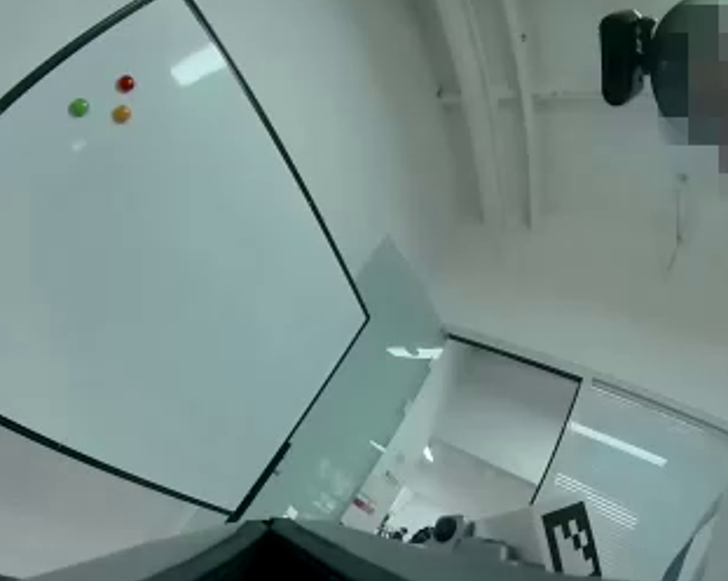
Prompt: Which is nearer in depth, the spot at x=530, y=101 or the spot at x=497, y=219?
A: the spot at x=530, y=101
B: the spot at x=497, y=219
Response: A

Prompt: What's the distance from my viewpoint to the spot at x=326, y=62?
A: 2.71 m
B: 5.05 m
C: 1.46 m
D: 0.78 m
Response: C

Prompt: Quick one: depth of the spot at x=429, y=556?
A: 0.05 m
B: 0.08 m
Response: B

